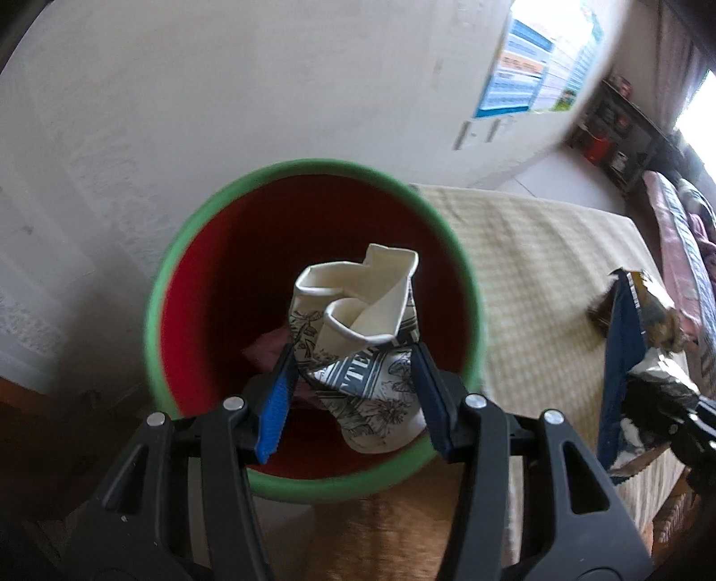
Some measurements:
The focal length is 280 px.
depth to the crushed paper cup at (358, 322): 92 mm.
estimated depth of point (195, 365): 197 mm.
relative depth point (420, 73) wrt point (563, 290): 96 mm.
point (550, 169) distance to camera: 1227 mm.
